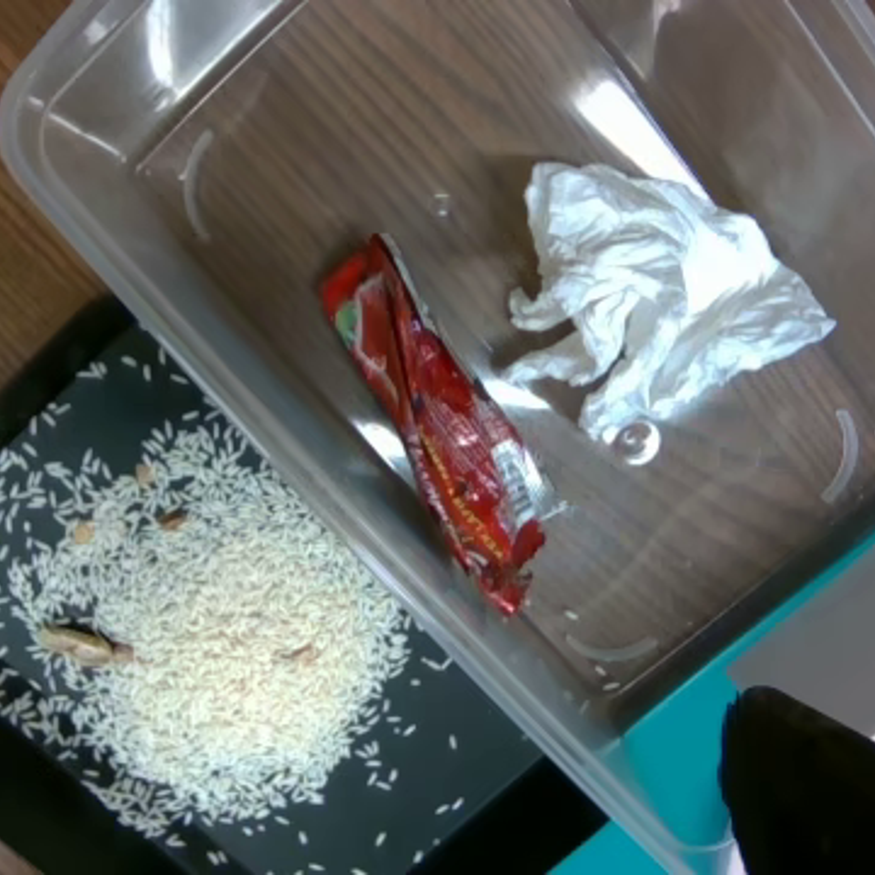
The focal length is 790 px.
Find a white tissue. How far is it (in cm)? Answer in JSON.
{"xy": [674, 290], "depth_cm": 24.5}
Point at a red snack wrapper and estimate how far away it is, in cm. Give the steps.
Position in the image: (484, 489)
Edge pixels: (346, 261), (527, 563)
Span in the image = sqrt((527 - 346)**2 + (563 - 261)**2) = 352 px
True span ~ 13.1 cm
Distance = focal length * true span / span in the image = 790 * 13.1 / 352 = 29.4 cm
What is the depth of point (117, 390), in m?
0.294
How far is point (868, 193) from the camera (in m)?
0.270
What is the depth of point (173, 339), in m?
0.195
